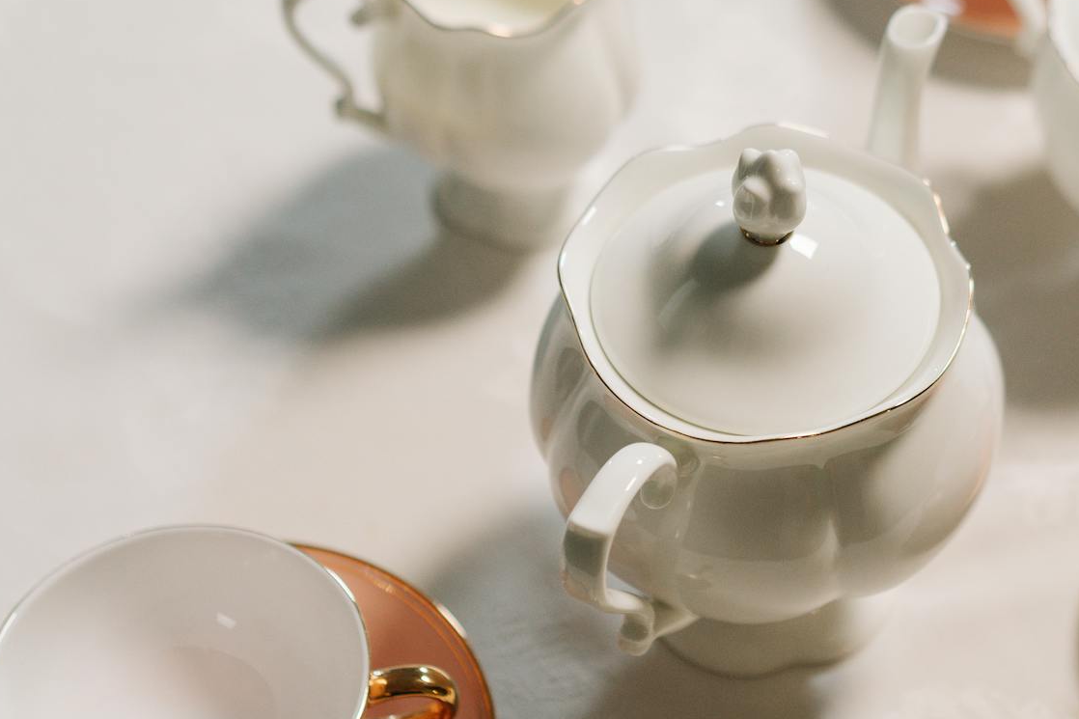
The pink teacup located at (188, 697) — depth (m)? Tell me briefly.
0.646 m.

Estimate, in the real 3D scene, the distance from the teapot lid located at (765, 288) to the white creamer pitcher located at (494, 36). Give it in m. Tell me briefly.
Best guess: 0.150 m.

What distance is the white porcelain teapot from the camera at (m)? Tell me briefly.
It's about 0.592 m away.

